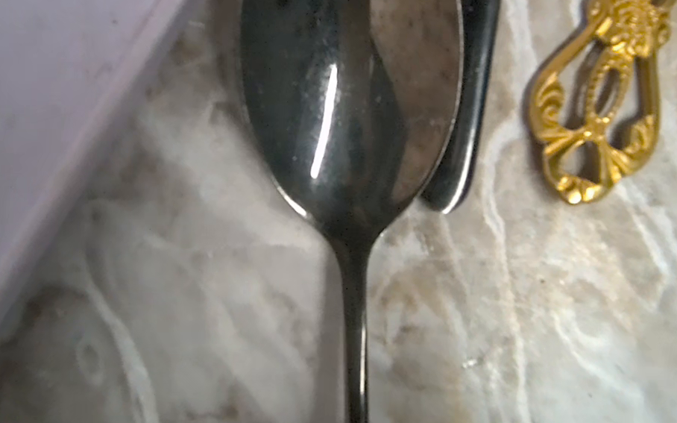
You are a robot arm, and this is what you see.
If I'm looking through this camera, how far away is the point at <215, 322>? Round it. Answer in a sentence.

It's about 0.10 m away.

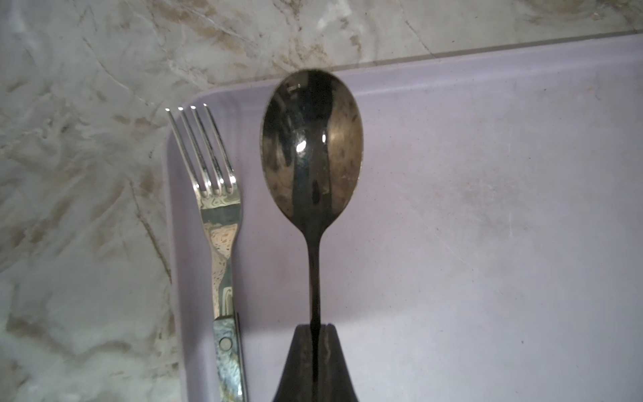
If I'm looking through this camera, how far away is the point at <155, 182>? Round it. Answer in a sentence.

It's about 0.13 m away.

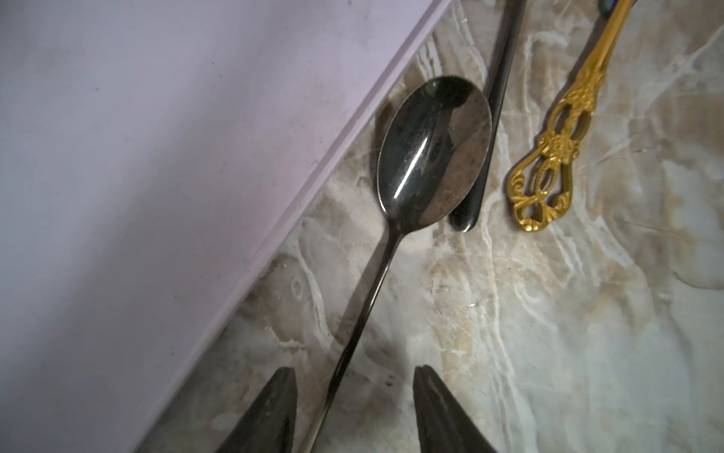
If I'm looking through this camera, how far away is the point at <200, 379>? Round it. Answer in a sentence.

It's about 0.11 m away.

